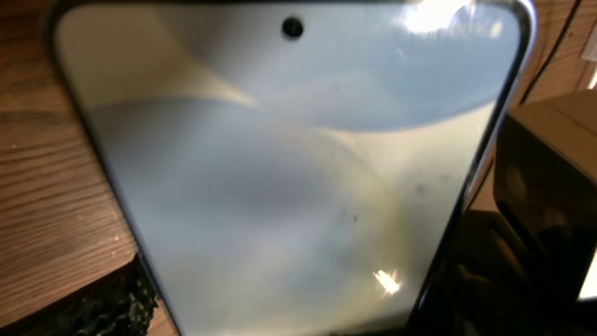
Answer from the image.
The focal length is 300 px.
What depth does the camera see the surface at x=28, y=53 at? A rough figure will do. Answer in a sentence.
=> That's 110 millimeters.
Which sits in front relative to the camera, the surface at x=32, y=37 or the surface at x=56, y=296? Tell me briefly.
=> Going with the surface at x=32, y=37.
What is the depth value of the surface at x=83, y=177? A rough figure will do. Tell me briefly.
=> About 140 millimeters.
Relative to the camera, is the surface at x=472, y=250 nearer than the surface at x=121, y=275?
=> No.
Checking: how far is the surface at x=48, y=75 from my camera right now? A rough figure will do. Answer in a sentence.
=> I'd say 116 millimeters.
